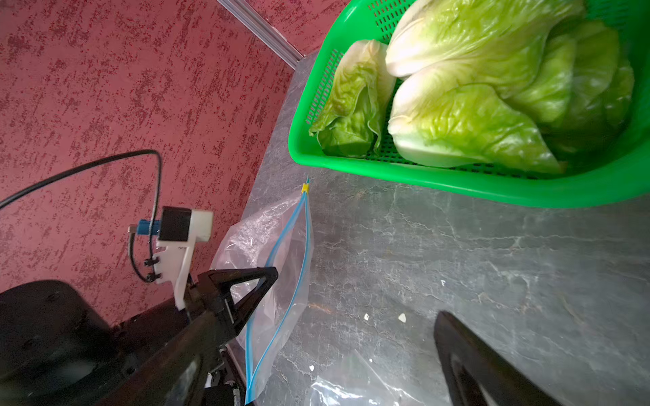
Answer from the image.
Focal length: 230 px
Input: In which vertical direction within the image would the gripper move away from the green basket at (522, 186)?
Output: Down
Input: Which lateral direction should the green basket at (522, 186) be displaced in so that it is horizontally centred in the frame, the camera remaining stationary?
Output: Left
Input: Should the gripper move right or left so that it ends up closer to the cabbage at (346, 129)?
Output: Right
